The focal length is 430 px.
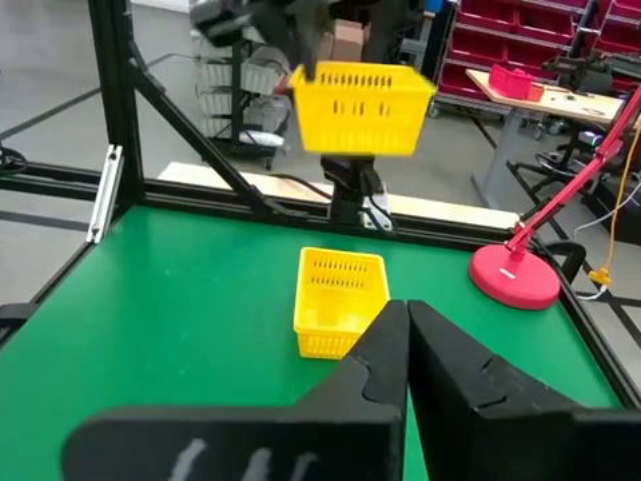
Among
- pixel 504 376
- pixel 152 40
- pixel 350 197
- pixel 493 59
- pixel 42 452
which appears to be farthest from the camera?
pixel 152 40

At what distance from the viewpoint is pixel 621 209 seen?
2537 millimetres

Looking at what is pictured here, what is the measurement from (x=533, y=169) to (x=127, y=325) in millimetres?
3242

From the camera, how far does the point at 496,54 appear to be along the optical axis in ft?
12.14

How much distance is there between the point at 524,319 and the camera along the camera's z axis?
0.61 m

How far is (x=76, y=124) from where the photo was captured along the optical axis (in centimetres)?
286.2

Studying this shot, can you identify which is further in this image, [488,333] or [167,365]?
[488,333]

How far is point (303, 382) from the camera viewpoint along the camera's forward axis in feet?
1.58

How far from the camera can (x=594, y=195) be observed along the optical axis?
112.59 inches

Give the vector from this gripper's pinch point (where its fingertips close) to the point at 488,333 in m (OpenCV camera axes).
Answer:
(0.211, 0.109, 0.471)

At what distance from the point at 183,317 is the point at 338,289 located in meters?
0.20

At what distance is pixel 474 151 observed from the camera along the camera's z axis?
348.1cm

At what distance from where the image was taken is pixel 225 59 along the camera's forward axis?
96.76 inches

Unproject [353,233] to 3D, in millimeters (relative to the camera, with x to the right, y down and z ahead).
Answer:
(58, -12, 738)

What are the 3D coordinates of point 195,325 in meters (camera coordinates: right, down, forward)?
(-0.148, 0.101, 0.532)

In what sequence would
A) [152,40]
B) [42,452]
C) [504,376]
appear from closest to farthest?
[504,376] → [42,452] → [152,40]

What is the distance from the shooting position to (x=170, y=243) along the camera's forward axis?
0.66 m

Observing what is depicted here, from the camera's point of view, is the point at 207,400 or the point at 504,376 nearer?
the point at 504,376

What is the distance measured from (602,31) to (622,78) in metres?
0.84

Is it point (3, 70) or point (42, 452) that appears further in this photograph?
point (3, 70)

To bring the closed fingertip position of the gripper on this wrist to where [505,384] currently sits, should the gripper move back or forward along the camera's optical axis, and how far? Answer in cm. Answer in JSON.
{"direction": "back", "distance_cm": 4.6}

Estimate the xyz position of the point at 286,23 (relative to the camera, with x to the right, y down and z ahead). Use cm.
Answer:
(-3.1, -20.5, 41.3)

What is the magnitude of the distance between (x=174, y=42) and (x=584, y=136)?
3.92m

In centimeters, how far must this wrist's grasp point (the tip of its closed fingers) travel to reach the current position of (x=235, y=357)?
42.3

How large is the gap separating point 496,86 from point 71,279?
227.5 centimetres

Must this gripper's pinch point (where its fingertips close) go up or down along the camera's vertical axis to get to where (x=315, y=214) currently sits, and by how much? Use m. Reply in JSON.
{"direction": "up", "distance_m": 0.066}

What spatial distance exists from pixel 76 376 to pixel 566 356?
0.59 meters
